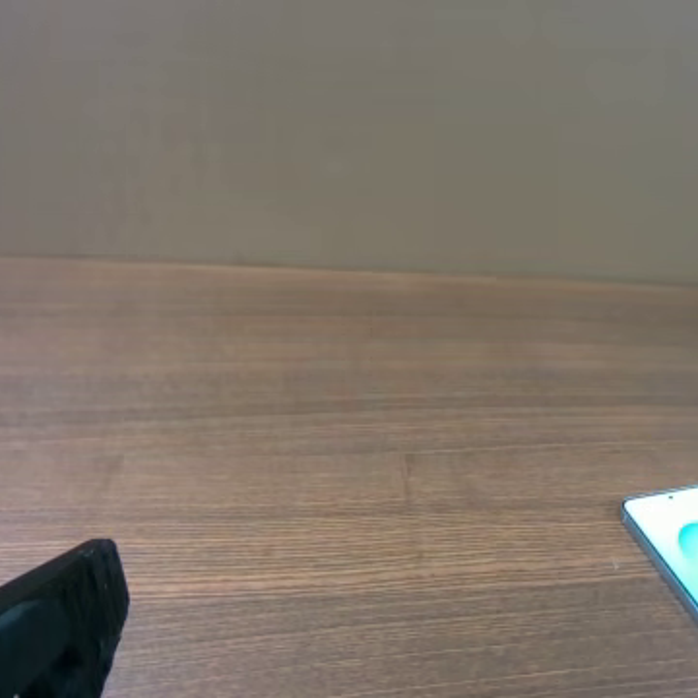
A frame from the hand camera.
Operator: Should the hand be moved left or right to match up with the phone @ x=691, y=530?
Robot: Right
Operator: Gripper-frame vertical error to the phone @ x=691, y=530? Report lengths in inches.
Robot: 6.8 in down
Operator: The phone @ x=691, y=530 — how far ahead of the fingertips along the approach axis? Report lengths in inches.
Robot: 7.9 in
